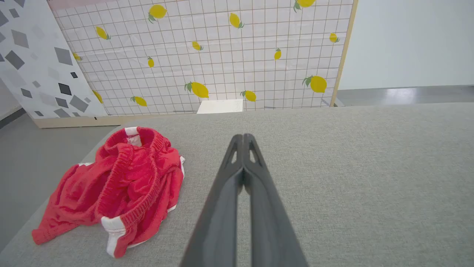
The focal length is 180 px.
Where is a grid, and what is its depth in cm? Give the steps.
Location: (234, 67)
Edge pixels: (82, 57), (340, 57)
Span in pixels = 340 - 82 = 258 px
Physical span ≈ 121.2 cm
Depth = focal length × physical span / span in pixels = 180 × 121.2 / 258 = 84.6 cm
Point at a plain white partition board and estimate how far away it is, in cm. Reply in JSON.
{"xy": [410, 50], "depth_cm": 93.2}
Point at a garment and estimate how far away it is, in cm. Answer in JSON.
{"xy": [117, 191], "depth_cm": 22.0}
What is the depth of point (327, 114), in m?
0.402
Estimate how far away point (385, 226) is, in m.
0.197
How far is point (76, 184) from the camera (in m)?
0.234
